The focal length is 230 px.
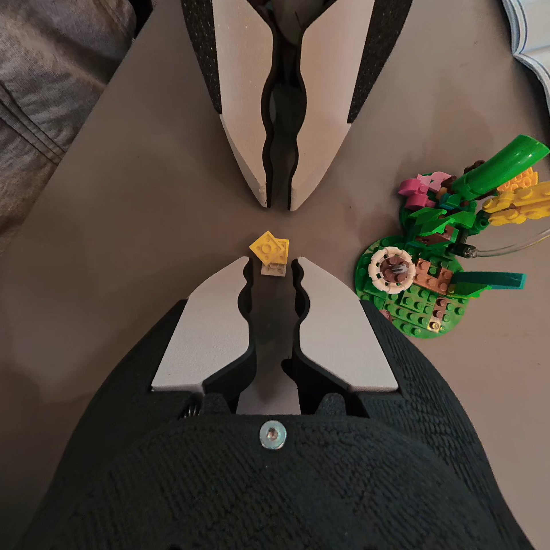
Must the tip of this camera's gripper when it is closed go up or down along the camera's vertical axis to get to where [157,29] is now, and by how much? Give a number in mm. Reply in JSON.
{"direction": "up", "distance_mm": 165}

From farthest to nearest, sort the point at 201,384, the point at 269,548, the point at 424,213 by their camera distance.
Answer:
the point at 424,213
the point at 201,384
the point at 269,548

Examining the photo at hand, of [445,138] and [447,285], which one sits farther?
[445,138]

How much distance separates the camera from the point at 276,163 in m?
0.16

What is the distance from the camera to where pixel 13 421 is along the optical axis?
0.470 feet

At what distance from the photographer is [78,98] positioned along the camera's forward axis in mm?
174

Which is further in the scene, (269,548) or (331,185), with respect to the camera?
(331,185)

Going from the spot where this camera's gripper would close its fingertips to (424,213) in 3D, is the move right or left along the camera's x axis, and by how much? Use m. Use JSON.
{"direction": "right", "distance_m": 0.091}

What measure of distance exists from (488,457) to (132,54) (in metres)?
0.37

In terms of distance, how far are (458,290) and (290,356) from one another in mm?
109

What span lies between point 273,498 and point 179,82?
222 millimetres

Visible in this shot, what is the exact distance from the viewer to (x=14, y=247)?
150mm

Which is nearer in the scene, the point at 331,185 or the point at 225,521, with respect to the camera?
the point at 225,521

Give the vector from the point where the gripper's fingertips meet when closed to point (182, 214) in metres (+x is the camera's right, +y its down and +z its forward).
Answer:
(-0.062, -0.033, 0.012)

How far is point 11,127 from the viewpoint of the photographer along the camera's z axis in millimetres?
159

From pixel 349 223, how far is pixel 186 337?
130mm

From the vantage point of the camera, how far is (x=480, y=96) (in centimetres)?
17.0

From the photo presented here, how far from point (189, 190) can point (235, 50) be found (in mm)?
80

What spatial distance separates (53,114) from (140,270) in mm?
139

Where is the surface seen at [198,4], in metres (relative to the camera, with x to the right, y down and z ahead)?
(-0.032, -0.113, 0.096)

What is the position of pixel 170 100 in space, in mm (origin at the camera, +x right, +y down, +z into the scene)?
(-72, -121, 160)

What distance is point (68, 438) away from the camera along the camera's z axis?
14.4 cm

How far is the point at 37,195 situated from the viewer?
0.19 m

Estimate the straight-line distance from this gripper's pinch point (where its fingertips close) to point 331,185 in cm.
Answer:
7.0

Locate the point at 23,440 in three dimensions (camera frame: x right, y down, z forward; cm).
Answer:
(-15.5, 10.2, 14.3)

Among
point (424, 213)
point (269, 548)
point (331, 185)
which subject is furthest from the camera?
point (331, 185)

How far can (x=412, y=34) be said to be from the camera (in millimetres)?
171
